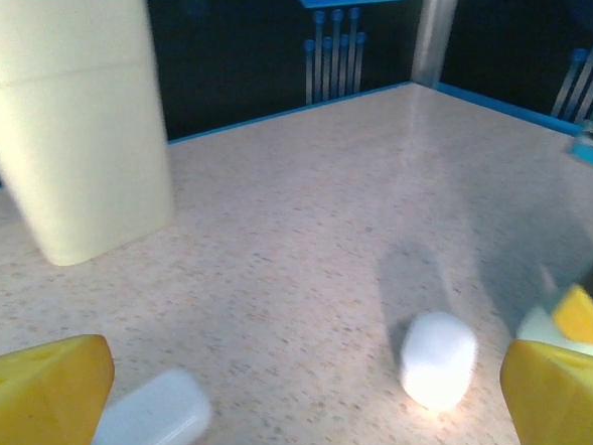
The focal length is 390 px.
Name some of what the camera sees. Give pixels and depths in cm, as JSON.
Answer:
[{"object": "cream holder", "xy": [73, 117], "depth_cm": 26.8}, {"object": "white rounded charging case", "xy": [438, 358], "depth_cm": 22.8}]

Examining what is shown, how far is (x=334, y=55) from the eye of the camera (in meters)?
0.652

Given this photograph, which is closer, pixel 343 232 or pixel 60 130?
pixel 60 130

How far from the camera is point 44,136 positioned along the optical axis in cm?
26.4

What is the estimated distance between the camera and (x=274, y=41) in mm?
574

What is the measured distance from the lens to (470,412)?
9.04 inches

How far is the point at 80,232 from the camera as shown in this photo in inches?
12.45

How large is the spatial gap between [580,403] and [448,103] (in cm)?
66.7

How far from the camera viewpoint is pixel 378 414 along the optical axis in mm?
229

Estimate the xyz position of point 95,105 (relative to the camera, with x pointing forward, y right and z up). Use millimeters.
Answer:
(274, -142, 83)

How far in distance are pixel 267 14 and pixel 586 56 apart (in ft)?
1.552

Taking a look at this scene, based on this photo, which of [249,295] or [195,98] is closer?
[249,295]

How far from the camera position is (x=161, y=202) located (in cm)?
35.5

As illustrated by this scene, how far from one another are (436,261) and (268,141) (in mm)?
284

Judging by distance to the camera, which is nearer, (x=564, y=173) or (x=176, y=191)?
(x=176, y=191)

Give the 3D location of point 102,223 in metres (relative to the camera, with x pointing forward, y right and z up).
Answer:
(0.324, -0.161, 0.000)

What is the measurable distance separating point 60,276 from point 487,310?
1.102 feet

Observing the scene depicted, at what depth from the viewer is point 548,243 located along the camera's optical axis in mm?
357
